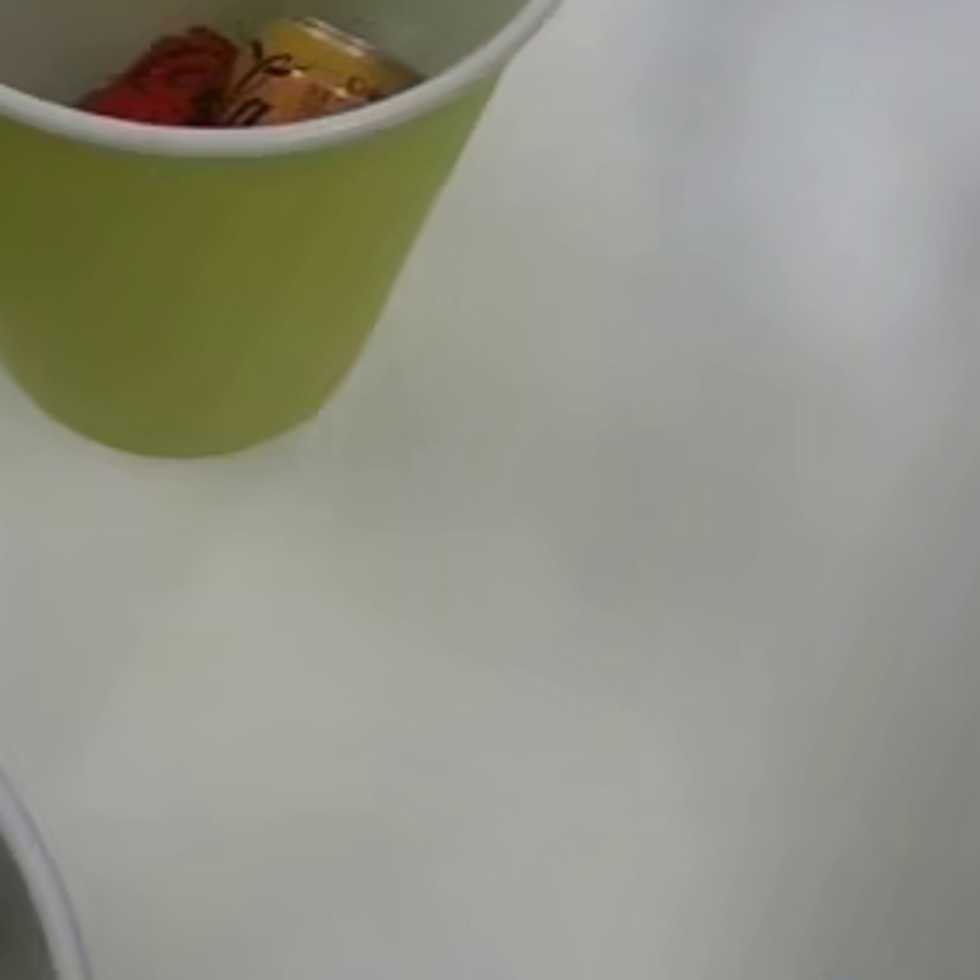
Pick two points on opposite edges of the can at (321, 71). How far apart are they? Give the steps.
Physical size ≈ 6.4 cm
Endpoints: (236, 71), (411, 71)
Size in the image = 411 - 236 = 175 px
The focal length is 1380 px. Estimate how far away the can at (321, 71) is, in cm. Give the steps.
Depth = focal length * physical size / size in the image = 1380 * 6.4 / 175 = 50.5 cm
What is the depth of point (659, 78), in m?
0.622
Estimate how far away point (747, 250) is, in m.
0.600
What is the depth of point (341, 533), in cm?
54.0
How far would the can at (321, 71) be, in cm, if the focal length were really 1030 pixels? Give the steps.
Depth = focal length * physical size / size in the image = 1030 * 6.4 / 175 = 37.7 cm
